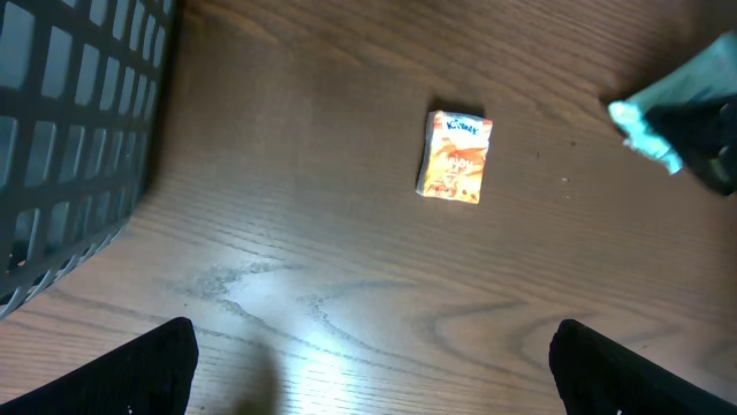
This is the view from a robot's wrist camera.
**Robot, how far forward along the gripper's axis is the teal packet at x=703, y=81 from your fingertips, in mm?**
About 270 mm

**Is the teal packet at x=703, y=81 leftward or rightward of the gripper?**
Right

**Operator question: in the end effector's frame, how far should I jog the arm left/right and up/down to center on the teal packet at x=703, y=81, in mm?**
Right 290 mm, up 30 mm

